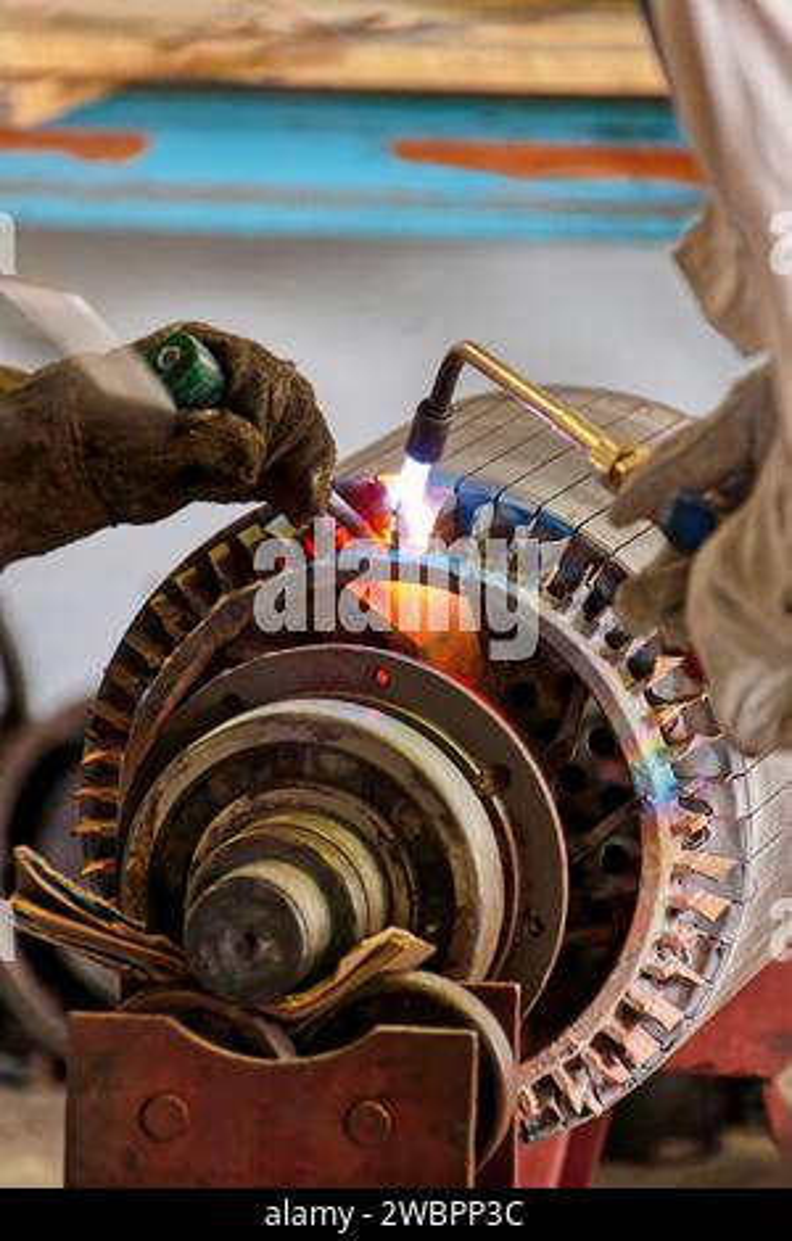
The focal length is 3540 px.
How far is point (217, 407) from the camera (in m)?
2.162
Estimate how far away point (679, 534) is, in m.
2.009
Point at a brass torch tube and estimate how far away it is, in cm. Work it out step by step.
Pixel: (539, 405)
Opposite edges: (447, 355), (634, 466)
Apparent size = √((634 - 447)² + (466 - 355)²) = 217 px
Real size ≈ 13.9 cm
Depth = focal length × real size / apparent size = 3540 × 13.9 / 217 = 226.8 cm
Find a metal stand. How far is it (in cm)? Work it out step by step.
Pixel: (278, 1107)
Opposite edges: (67, 1112), (516, 1134)
Apparent size = √((516 - 67)² + (1134 - 1112)²) = 450 px
Real size ≈ 26.2 cm
Depth = focal length × real size / apparent size = 3540 × 26.2 / 450 = 206.1 cm
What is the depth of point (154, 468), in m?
2.140
